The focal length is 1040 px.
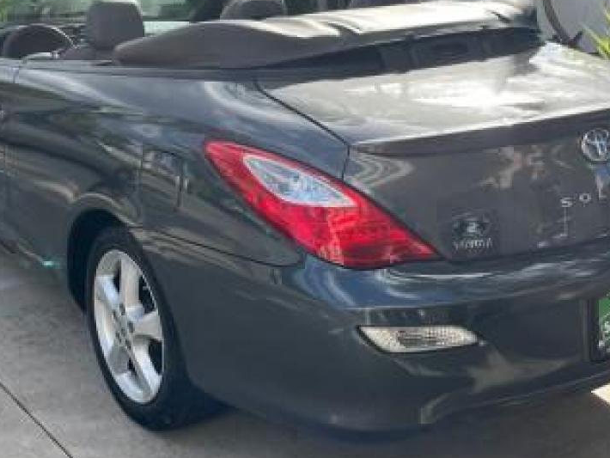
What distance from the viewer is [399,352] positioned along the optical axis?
8.53 feet

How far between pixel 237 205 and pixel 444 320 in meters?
0.64

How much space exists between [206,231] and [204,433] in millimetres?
845

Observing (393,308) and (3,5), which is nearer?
(393,308)

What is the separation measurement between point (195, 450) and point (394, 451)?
2.25 feet

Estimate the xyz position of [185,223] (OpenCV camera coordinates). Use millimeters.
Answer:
(-343, -15, 2981)

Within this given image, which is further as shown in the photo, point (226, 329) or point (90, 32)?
point (90, 32)

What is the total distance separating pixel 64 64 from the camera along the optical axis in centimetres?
384

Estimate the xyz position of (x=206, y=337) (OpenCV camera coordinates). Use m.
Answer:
(-0.28, 0.31, 2.97)

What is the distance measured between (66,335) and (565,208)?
7.21ft

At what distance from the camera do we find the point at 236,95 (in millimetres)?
3078

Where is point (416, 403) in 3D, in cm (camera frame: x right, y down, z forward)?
(28, 43, 264)

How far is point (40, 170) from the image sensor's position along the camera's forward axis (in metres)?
3.81

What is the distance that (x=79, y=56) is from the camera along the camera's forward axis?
3992mm

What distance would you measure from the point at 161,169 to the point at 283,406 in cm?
80

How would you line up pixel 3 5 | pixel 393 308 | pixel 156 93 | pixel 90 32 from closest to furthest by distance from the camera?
pixel 393 308
pixel 156 93
pixel 90 32
pixel 3 5

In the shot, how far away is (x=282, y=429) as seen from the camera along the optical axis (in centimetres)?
351

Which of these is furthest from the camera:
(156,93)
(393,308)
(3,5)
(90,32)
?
(3,5)

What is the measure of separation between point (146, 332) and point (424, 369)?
1063 millimetres

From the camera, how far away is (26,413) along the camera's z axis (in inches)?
141

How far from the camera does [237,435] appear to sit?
344 centimetres

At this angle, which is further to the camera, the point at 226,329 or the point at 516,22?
the point at 516,22

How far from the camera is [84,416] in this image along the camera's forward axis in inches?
140
